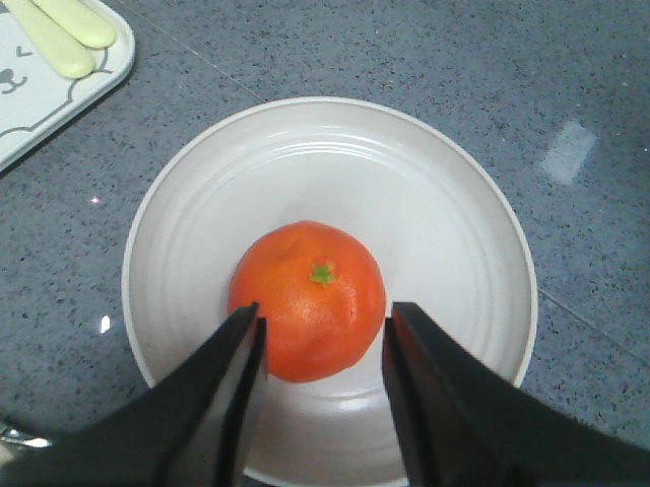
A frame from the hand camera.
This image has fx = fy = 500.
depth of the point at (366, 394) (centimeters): 23.7
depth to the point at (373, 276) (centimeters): 20.9
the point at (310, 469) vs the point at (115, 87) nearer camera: point at (310, 469)
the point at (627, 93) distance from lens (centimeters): 33.6
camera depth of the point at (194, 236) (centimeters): 25.5
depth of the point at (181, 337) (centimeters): 23.8
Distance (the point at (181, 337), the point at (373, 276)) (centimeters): 9.9
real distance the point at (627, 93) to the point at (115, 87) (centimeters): 32.8
